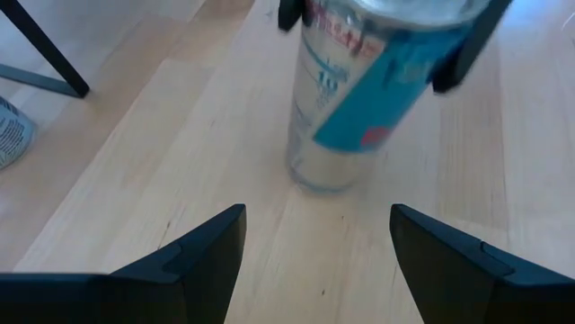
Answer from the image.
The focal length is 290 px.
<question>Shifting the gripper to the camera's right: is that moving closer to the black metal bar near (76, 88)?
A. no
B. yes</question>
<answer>A</answer>
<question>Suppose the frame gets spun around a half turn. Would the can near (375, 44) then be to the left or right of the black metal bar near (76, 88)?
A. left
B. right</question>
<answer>A</answer>
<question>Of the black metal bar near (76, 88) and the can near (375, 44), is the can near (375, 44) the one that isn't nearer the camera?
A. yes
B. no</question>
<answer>B</answer>
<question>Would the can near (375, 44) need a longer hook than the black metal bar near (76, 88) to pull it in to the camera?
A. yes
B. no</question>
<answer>B</answer>
